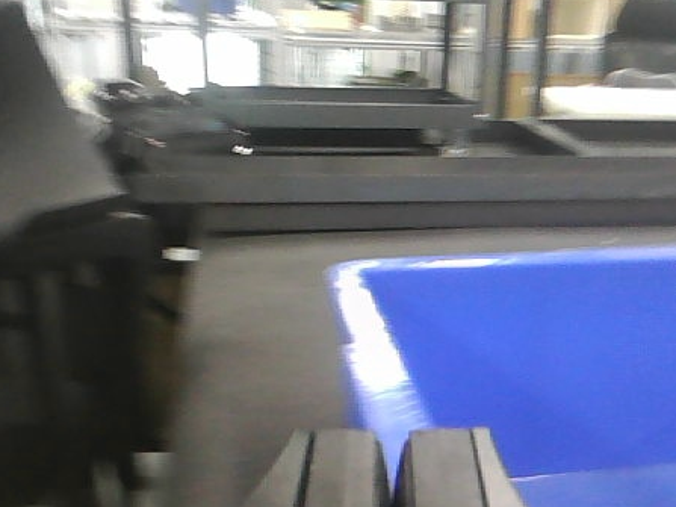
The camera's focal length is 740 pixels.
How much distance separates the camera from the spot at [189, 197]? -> Around 96.2 centimetres.
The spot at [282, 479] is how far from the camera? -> Around 9.6 centimetres.
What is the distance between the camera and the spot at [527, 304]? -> Around 46.4 centimetres.
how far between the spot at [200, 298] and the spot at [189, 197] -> Around 19.1 centimetres.
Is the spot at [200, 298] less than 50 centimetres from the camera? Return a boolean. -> False
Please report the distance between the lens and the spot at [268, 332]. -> Around 74.7 centimetres.
